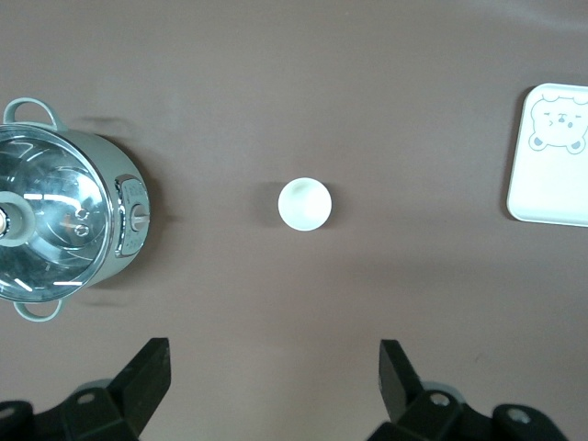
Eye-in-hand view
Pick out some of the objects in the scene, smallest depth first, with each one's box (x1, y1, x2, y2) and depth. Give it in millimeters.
1. white electric cooking pot: [0, 97, 150, 322]; 508 mm
2. small white cup: [278, 177, 332, 232]; 529 mm
3. white rectangular tray: [507, 84, 588, 227]; 583 mm

